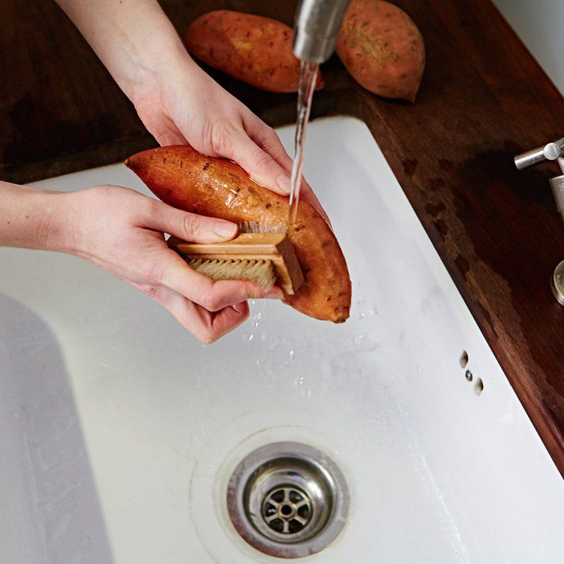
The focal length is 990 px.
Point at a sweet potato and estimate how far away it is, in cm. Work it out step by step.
Pixel: (259, 206)
Endpoints: (151, 149), (350, 289)
Apparent size = sqrt((350 - 151)^2 + (289 - 149)^2) = 243 px
Actual size: about 16.6 cm
Depth = focal length * actual size / apparent size = 990 * 16.6 / 243 = 67.6 cm
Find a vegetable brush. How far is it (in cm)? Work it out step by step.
Pixel: (245, 259)
Endpoints: (169, 245), (299, 266)
Apparent size = sqrt((299 - 169)^2 + (266 - 245)^2) = 132 px
Actual size: about 8.4 cm
Depth = focal length * actual size / apparent size = 990 * 8.4 / 132 = 63.0 cm
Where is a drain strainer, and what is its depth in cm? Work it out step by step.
Pixel: (287, 500)
Endpoints: (228, 486), (345, 514)
Apparent size = sqrt((345 - 228)^2 + (514 - 486)^2) = 120 px
Actual size: about 9.6 cm
Depth = focal length * actual size / apparent size = 990 * 9.6 / 120 = 79.2 cm
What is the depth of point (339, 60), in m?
0.854
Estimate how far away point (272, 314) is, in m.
0.871
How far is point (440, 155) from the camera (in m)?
0.789
